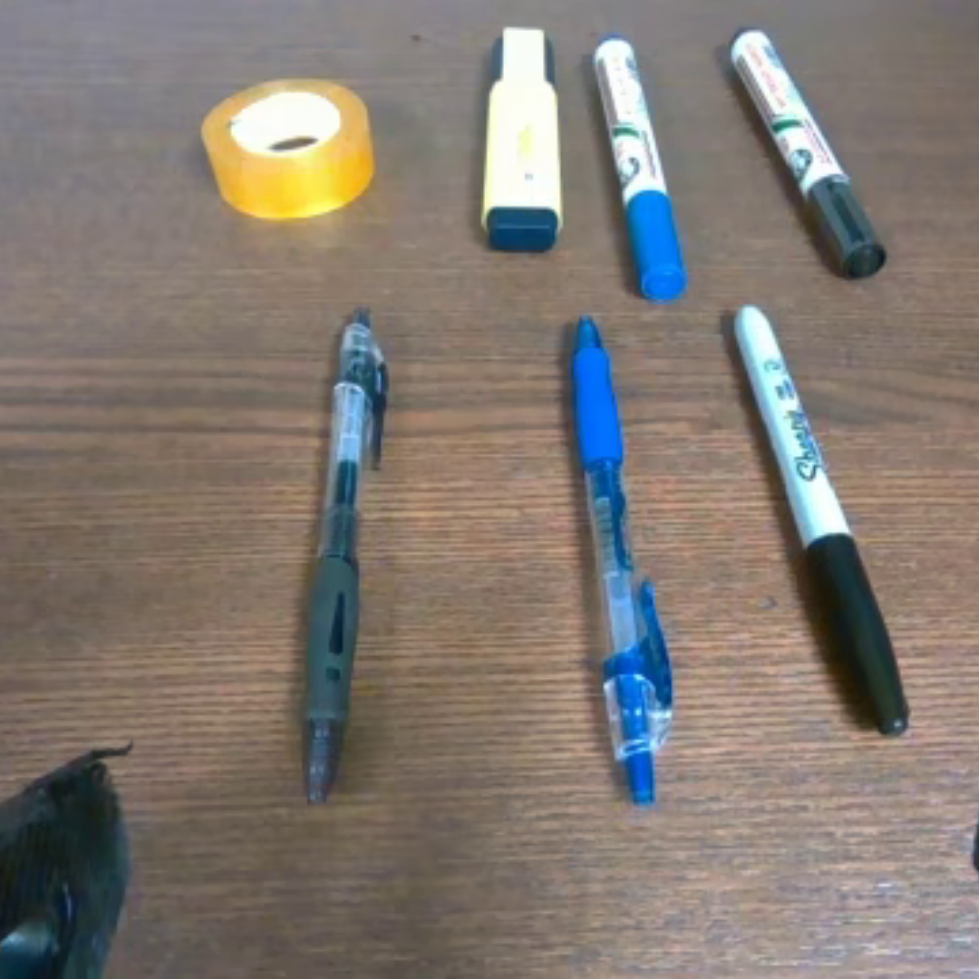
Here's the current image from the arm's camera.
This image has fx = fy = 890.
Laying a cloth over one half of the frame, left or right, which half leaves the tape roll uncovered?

right

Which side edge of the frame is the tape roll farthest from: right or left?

right

